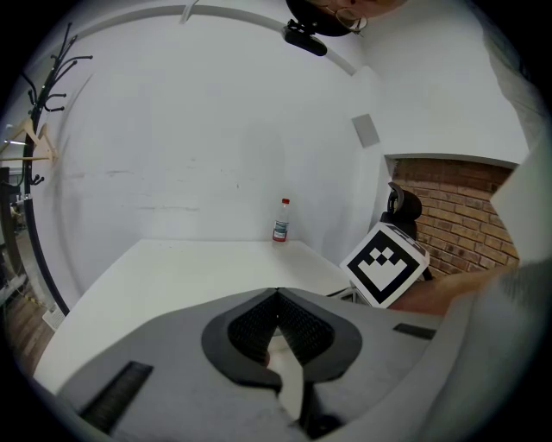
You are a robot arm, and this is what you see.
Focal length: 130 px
(1) is the camera less than 100cm away from point (326, 182)
[1] No
[2] Yes
Solution: 2
(2) What's the camera's distance to point (216, 313)?
[1] 6.2cm
[2] 3.9cm
Solution: 1
(3) What's the distance from my viewpoint to point (179, 259)?
[1] 37.8cm
[2] 19.3cm
[3] 74.0cm
Solution: 1
(4) Q: distance between point (216, 313) and point (282, 148)?
[1] 114.8cm
[2] 68.8cm
Solution: 2
(5) What is the depth value of point (282, 148)?
[1] 39.2cm
[2] 25.2cm
[3] 16.2cm
[4] 60.9cm
Solution: 4
(6) Estimate the distance between the camera and point (197, 270).
[1] 35.1cm
[2] 13.0cm
[3] 21.3cm
Solution: 1
(7) Figure out whether point (261, 333) or point (225, 118) is nearer the camera.
[1] point (225, 118)
[2] point (261, 333)
Solution: 2
(8) how far between point (326, 182) and point (225, 118)
[1] 35.0cm
[2] 64.7cm
Solution: 2
